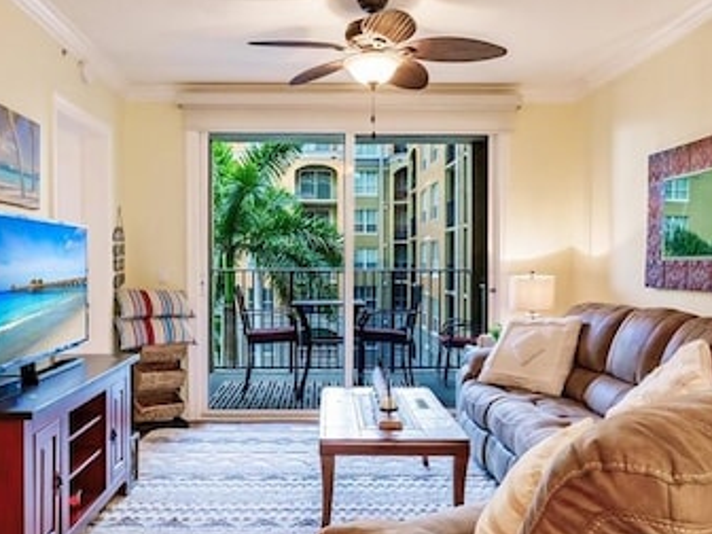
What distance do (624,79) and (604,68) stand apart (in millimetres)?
177

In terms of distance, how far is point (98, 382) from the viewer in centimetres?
282

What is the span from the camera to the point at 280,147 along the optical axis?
5.35 metres

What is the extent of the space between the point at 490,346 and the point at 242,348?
2.16 metres

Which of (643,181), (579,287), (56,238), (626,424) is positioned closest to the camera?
(626,424)

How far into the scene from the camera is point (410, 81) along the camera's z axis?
3479 millimetres

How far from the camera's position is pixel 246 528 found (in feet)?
9.69

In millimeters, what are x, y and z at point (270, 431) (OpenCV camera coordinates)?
(-631, 1185, 4643)

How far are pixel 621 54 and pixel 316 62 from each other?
1937mm

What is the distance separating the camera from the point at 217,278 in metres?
5.28

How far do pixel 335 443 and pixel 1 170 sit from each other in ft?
6.28

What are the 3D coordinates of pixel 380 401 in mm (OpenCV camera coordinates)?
(110, 667, 3239)

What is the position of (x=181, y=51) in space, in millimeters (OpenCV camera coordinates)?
(-1115, -1359, 4061)

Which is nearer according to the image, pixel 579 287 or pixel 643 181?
pixel 643 181

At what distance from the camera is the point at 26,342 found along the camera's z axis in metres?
2.56

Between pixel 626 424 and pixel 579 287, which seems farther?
pixel 579 287

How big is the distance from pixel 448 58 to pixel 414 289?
115 inches

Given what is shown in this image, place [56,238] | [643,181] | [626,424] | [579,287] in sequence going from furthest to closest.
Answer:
[579,287] > [643,181] > [56,238] > [626,424]

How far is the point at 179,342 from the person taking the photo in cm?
464

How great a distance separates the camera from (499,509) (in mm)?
1445

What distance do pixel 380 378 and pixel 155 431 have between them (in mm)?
2055

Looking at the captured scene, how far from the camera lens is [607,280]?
4785 millimetres
